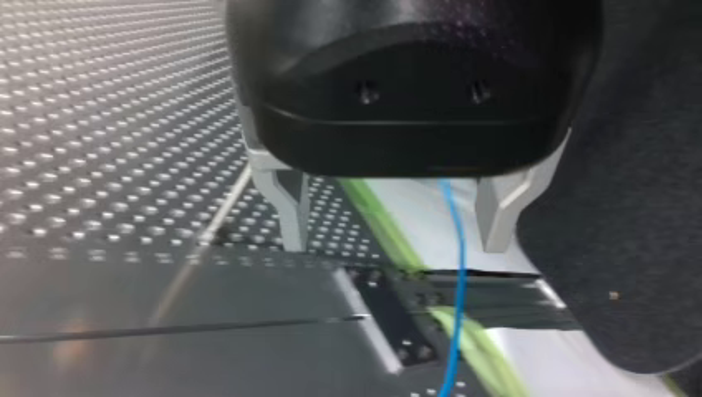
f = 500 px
Query: What distance is there between the spot at (x=558, y=356) and the spot at (x=565, y=265), in inches? Roughly is fine. Return JSON.
Result: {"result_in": 8}
Query: How long would a straight line from the spot at (x=105, y=75) to the spot at (x=467, y=293) be, in inches? Roughly is fine. Return JSON.
Result: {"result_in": 16}
Query: dist the spot at (x=510, y=252) to the spot at (x=265, y=315), in inches? Roughly is fine. Return JSON.
Result: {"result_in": 20}
Query: From the camera, how far is the spot at (x=558, y=356), in inches? Roughly is fine. Return JSON.
Result: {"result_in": 21}
